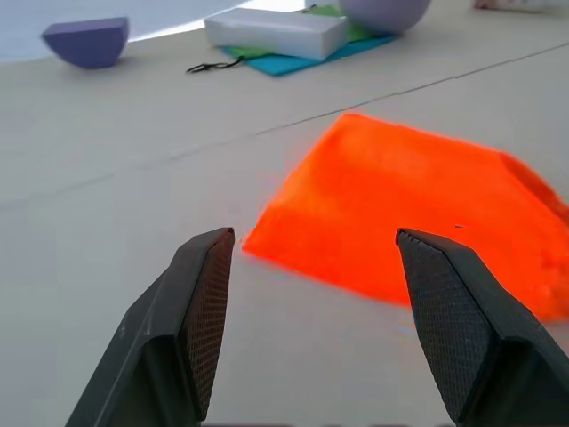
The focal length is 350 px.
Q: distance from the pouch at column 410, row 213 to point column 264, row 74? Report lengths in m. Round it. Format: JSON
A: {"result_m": 0.27}
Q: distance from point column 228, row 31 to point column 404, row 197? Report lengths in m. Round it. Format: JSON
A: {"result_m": 0.40}
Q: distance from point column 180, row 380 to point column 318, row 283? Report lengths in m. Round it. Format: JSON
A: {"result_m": 0.11}
